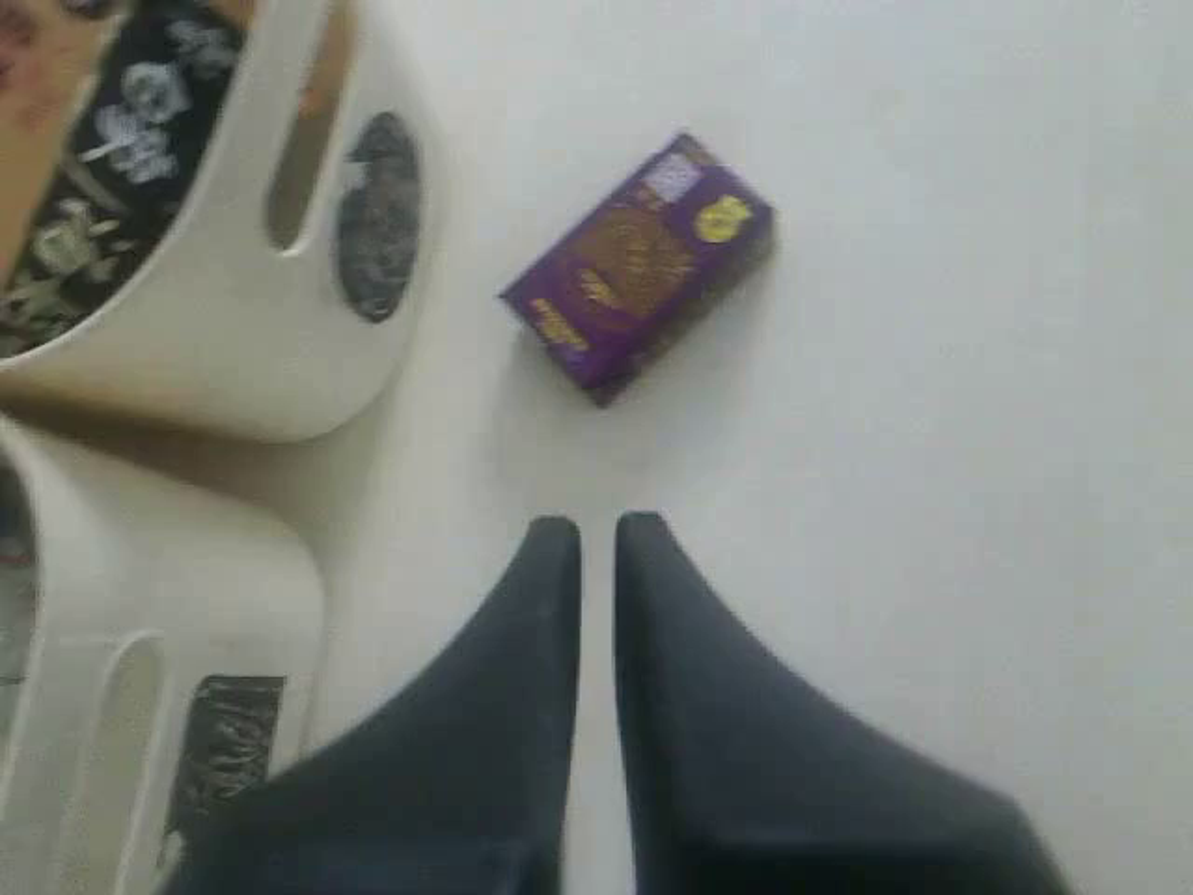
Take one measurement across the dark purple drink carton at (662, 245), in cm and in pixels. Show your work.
Actual size ≈ 8.5 cm
Endpoints: (549, 354), (735, 176)
Apparent size = √((735 - 549)² + (354 - 176)²) = 257 px
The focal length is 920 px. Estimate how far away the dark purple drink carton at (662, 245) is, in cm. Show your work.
Depth = focal length × actual size / apparent size = 920 × 8.5 / 257 = 30.4 cm
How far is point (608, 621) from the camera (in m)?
0.309
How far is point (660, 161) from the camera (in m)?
0.312
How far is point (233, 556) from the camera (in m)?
0.294
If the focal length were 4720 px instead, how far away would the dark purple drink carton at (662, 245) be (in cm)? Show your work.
Depth = focal length × actual size / apparent size = 4720 × 8.5 / 257 = 156.1 cm
